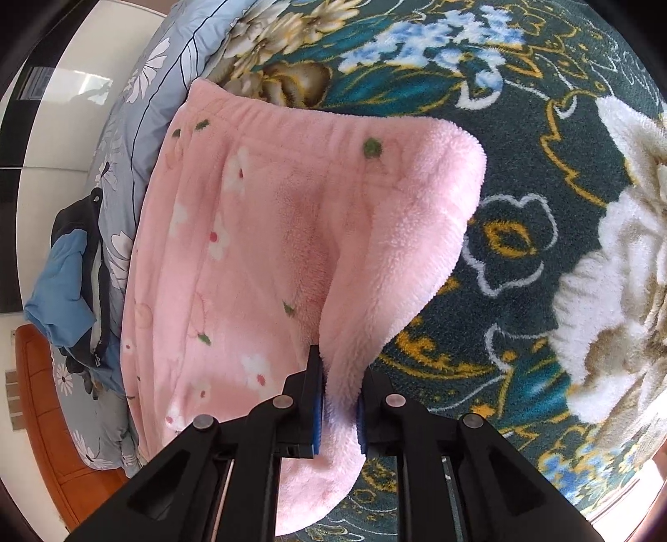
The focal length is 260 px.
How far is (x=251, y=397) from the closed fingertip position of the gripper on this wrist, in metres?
0.082

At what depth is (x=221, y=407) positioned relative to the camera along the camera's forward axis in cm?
18.0

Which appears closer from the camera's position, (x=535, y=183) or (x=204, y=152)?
(x=535, y=183)

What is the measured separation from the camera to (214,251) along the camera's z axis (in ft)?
0.556

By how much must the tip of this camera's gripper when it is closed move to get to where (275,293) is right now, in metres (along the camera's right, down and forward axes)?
(-0.034, -0.033, 0.011)

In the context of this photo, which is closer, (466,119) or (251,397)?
(466,119)

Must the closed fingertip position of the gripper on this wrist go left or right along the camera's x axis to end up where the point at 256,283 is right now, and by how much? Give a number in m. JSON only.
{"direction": "left", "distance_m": 0.048}

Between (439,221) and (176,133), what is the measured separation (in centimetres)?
24.8

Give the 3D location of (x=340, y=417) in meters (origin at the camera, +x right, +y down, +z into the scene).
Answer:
(0.003, 0.052, 0.094)

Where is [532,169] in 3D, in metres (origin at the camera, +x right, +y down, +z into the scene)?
(0.094, -0.056, 0.084)

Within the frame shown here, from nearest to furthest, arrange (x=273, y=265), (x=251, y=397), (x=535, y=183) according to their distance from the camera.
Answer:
(x=535, y=183)
(x=273, y=265)
(x=251, y=397)

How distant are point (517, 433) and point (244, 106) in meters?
0.266

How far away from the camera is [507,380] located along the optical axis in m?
0.098

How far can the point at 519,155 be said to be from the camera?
0.087 m

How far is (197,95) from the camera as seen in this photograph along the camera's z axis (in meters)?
0.163

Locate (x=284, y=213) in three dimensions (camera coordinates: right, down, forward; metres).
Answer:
(-0.026, -0.039, 0.129)

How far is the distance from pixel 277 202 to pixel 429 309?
9.6 cm

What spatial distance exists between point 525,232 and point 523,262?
14 millimetres

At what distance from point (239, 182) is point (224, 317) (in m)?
0.094

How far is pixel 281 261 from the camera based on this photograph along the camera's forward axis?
0.133 metres

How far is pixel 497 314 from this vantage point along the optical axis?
0.329 feet

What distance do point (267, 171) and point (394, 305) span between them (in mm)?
103

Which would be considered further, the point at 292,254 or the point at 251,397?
the point at 251,397

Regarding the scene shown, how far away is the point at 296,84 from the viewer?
0.148 metres

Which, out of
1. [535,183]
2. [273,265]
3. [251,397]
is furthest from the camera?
[251,397]

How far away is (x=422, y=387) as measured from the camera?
0.393 feet

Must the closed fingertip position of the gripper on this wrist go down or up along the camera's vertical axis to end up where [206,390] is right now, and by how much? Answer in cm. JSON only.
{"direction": "down", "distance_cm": 5.2}
